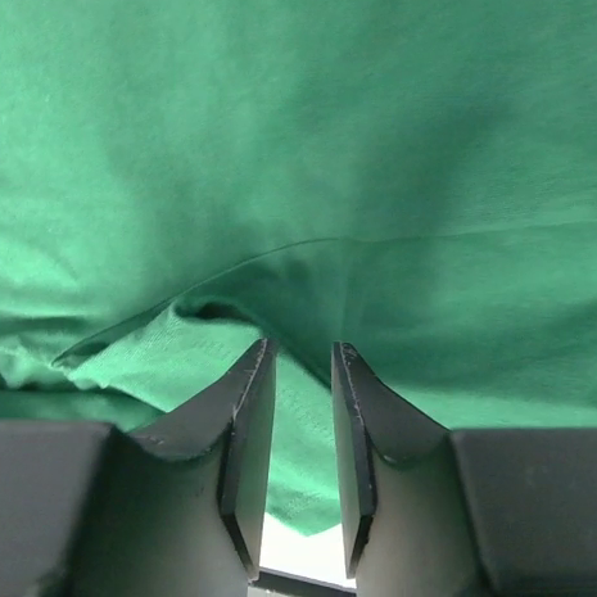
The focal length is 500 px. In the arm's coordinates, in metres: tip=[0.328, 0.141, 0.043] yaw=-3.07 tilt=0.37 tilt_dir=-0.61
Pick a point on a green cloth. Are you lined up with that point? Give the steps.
Green cloth: pixel (456, 179)
Where the gripper would land: (318, 314)
Offset right in the image ≈ 0.034 m
Offset up in the image ≈ 0.052 m
Image right, in the arm's axes = (cos(yaw), sin(yaw)) = (cos(-3.07), sin(-3.07)) = (-0.997, -0.072)
Image up, in the arm's axes = (-sin(yaw), cos(yaw)) = (0.072, -0.997)
Move = offset right * image right + offset up * image up = 0.034 * (-0.997, -0.072) + 0.052 * (0.072, -0.997) = (-0.030, -0.054) m
New position = tip + move = (0.328, 0.141) + (-0.030, -0.054) = (0.298, 0.087) m
Distance to move = sqrt((-0.030)^2 + (-0.054)^2) = 0.062 m
Lined up (within 0.02 m)? 0.062 >= 0.02, so no
